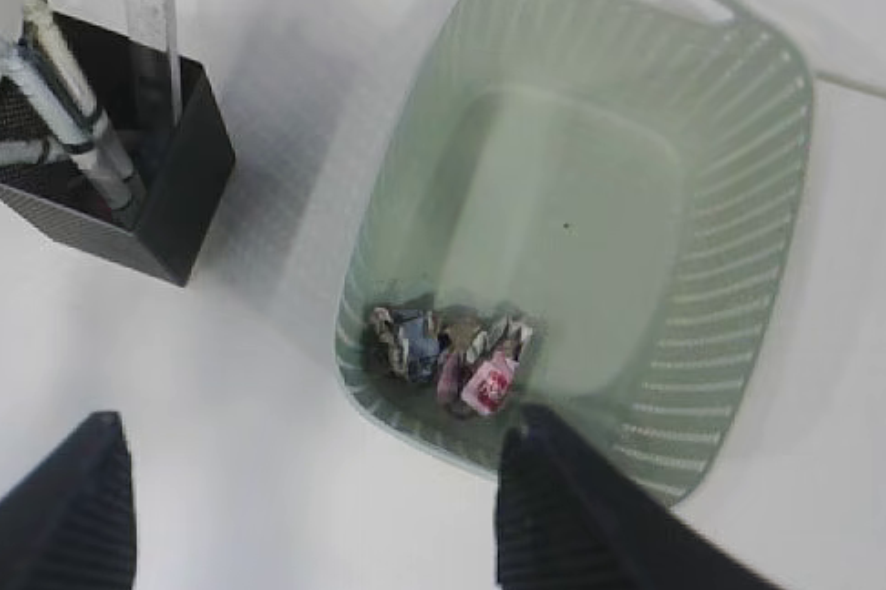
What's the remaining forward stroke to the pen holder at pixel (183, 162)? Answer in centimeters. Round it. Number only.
24
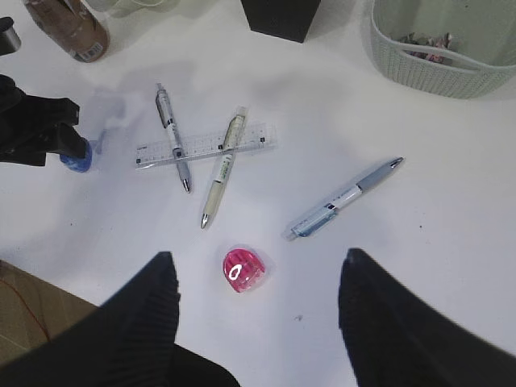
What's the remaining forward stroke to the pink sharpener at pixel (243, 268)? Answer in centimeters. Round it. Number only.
23
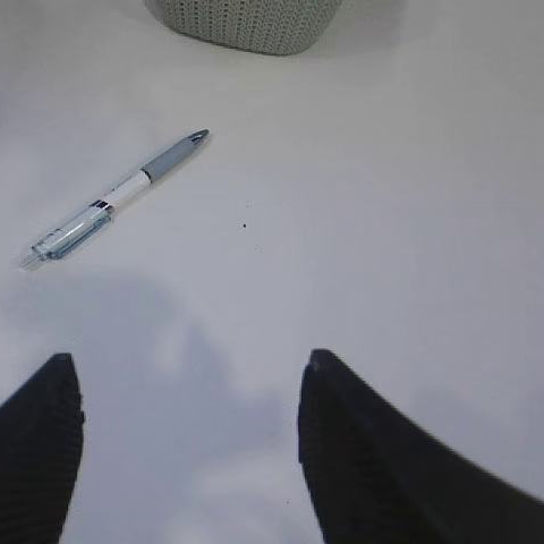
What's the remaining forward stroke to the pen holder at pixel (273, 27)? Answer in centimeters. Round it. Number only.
31
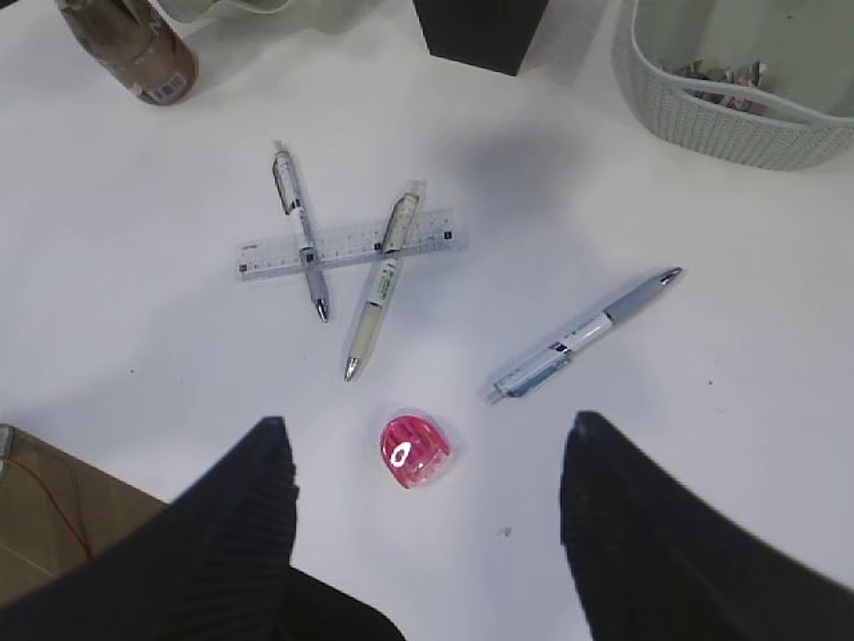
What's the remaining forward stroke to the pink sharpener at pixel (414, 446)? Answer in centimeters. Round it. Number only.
23
